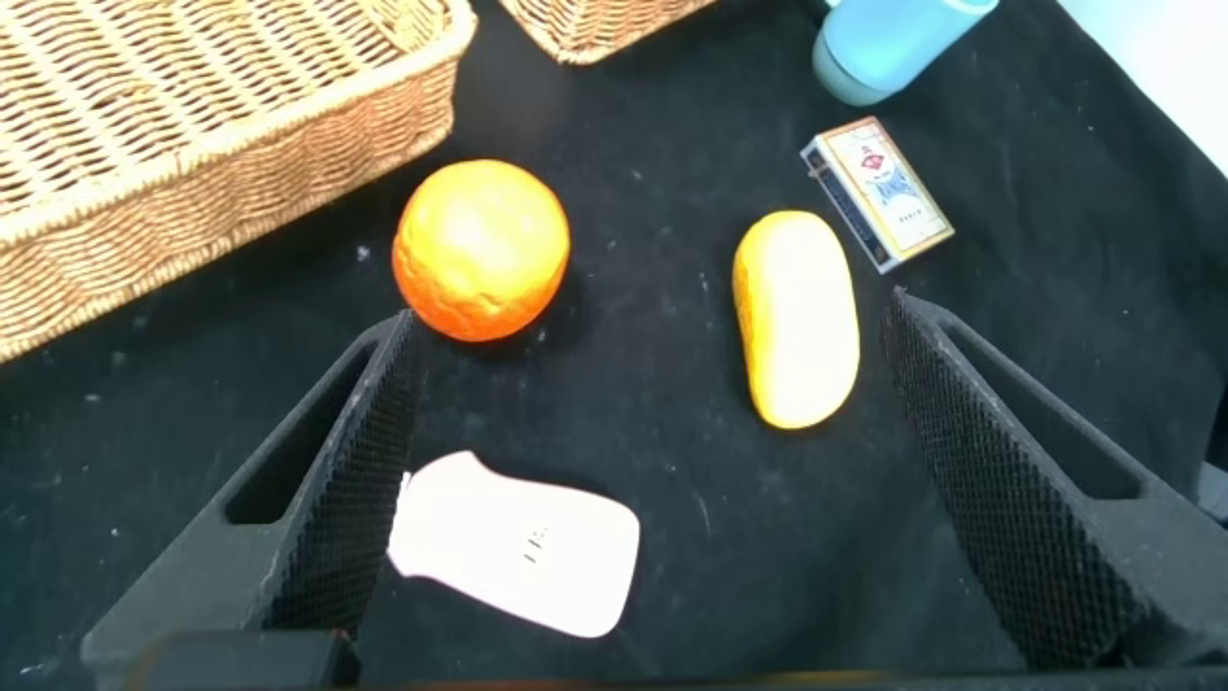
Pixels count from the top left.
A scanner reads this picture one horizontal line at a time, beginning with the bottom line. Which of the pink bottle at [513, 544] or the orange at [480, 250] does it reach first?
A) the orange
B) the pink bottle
B)
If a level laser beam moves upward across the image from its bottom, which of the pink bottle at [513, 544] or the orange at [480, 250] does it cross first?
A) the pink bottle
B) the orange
A)
